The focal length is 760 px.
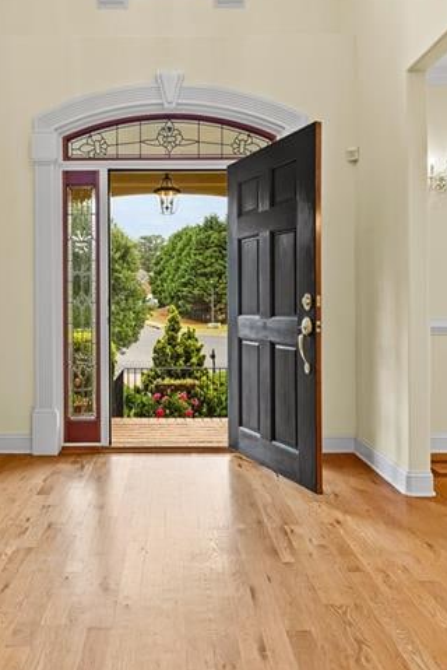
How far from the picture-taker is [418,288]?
15.8 ft

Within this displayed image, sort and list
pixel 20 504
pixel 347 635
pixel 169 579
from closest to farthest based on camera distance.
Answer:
1. pixel 347 635
2. pixel 169 579
3. pixel 20 504

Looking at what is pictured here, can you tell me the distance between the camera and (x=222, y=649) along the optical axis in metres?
2.70

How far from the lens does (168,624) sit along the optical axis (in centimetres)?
290

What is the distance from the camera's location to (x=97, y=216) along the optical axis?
6.09 metres

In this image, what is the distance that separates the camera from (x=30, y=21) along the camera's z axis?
5.95m

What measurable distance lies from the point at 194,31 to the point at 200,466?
3434 millimetres

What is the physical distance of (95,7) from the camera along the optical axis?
5.98 metres

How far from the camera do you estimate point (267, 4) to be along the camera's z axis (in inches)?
239

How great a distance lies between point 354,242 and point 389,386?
1331mm

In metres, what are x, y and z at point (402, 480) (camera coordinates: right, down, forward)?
(1.12, 0.91, 4.89)

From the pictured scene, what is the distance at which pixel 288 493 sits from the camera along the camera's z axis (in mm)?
4908

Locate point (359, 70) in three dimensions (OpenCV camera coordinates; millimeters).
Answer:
(1053, -2048, 5886)

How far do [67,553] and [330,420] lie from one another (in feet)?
9.60

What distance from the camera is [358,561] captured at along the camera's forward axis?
362 centimetres

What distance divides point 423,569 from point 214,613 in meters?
1.07

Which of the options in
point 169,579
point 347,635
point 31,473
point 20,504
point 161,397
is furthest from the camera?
point 161,397

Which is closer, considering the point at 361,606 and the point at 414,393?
the point at 361,606

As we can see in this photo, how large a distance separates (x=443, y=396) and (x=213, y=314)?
6.01 m

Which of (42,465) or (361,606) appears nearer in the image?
(361,606)

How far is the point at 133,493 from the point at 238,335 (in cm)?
165

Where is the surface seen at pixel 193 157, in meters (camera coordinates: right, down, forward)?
(-0.25, -1.45, 6.15)

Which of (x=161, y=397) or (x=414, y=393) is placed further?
(x=161, y=397)
